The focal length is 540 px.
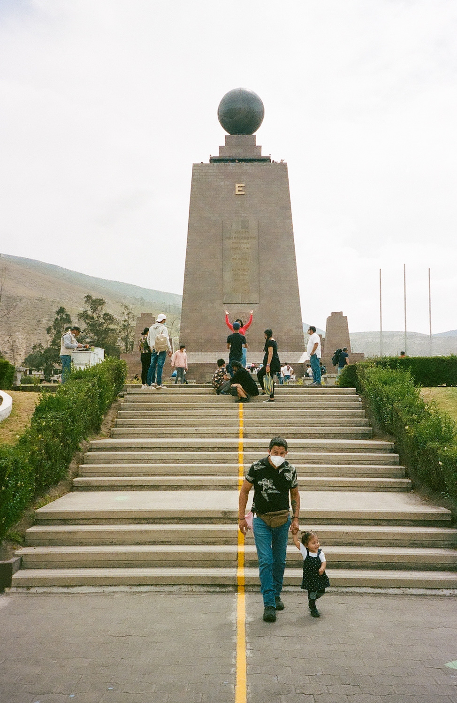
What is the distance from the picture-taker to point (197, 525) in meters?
6.34

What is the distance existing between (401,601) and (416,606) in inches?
5.9

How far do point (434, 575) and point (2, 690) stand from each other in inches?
164

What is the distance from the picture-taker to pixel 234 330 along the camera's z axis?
1223 cm

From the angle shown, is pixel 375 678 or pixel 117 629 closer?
pixel 375 678

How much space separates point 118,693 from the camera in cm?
352

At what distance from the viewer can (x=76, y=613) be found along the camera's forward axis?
480 centimetres

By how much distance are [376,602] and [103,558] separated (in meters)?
2.82

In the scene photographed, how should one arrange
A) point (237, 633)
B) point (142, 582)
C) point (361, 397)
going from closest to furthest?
point (237, 633)
point (142, 582)
point (361, 397)

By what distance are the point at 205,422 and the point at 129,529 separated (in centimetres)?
419

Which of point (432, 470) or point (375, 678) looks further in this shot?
point (432, 470)

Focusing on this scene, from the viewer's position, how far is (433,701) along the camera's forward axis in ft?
11.1

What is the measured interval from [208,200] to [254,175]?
7.78 feet

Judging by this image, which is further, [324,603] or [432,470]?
[432,470]

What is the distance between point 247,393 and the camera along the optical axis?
11.8m

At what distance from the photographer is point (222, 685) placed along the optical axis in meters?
3.62

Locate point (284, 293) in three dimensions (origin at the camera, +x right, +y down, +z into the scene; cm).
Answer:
(235, -245, 2266)

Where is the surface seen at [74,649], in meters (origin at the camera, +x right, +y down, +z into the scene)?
(-1.17, 2.26, 4.11)

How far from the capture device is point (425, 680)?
366 cm

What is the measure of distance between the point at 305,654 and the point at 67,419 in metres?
5.38

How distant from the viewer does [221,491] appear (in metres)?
7.61

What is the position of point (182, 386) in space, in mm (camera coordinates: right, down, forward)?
(-1129, 854, 13227)

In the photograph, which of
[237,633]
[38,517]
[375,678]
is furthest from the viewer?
[38,517]
